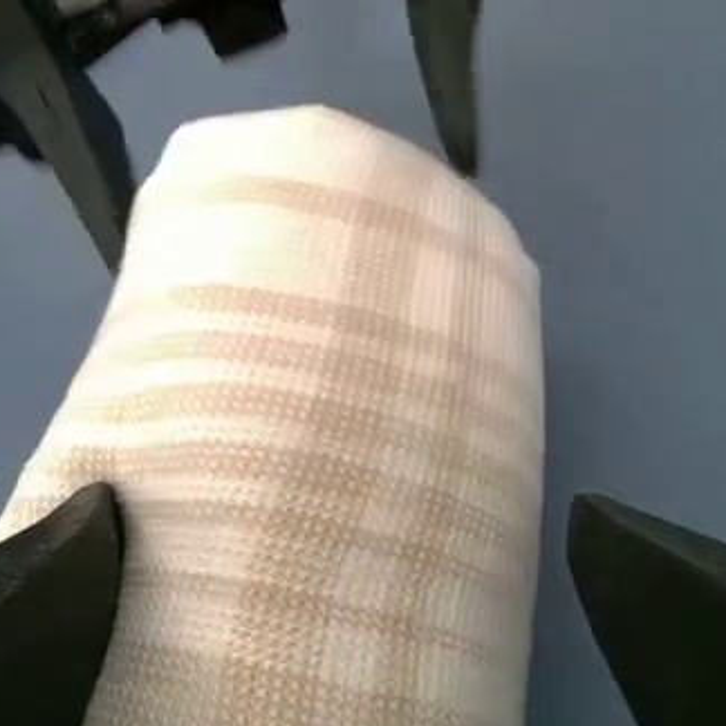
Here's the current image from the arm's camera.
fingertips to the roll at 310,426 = 0.8 inches
